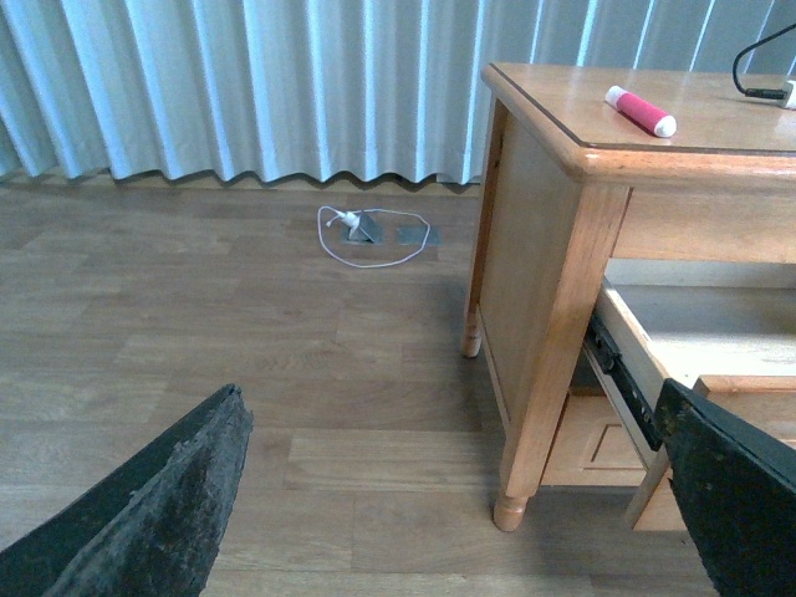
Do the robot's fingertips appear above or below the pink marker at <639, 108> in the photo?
below
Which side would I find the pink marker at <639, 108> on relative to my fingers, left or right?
right
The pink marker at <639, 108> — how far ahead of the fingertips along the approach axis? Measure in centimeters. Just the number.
34.2
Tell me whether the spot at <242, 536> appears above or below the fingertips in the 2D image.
below
